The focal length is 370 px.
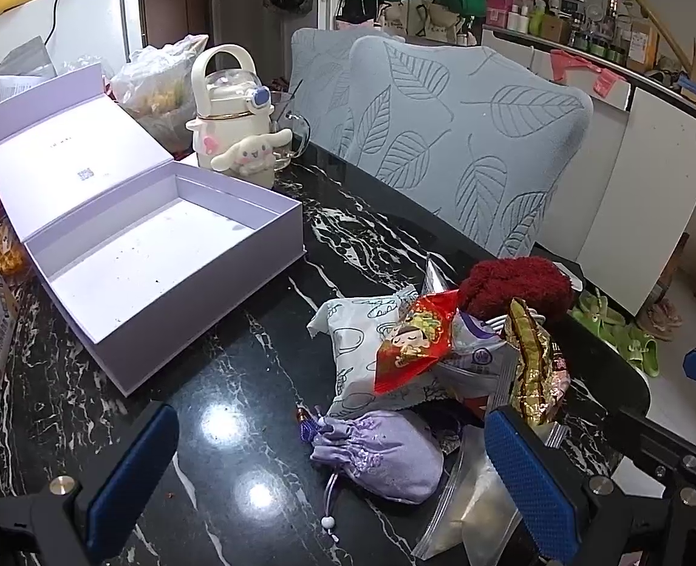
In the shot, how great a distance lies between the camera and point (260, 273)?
32.8cm

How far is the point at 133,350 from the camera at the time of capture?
0.230 meters

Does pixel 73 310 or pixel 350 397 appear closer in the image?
pixel 350 397

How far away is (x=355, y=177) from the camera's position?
0.525 m

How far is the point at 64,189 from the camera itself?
33.5cm

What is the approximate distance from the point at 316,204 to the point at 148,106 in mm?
342

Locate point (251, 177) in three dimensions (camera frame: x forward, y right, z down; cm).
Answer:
(40.6, -10.9, -12.2)

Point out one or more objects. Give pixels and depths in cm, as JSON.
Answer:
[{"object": "lilac drawstring pouch", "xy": [379, 464], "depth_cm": 18.4}, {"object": "open lilac box", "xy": [160, 257], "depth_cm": 35.9}, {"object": "desk", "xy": [221, 543], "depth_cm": 16.8}]

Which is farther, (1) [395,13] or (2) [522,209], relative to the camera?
(1) [395,13]

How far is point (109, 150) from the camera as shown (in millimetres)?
390

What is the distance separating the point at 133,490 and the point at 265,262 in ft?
0.878

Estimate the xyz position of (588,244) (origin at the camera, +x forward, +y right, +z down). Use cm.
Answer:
(140.1, 106.9, -18.1)

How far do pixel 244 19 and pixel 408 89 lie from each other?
3027 millimetres

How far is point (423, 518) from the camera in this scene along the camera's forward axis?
18.8cm

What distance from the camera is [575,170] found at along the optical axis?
1326 mm

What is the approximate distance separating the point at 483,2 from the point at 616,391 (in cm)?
264.4

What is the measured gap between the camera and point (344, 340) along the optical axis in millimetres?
231

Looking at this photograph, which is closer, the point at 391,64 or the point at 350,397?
the point at 350,397
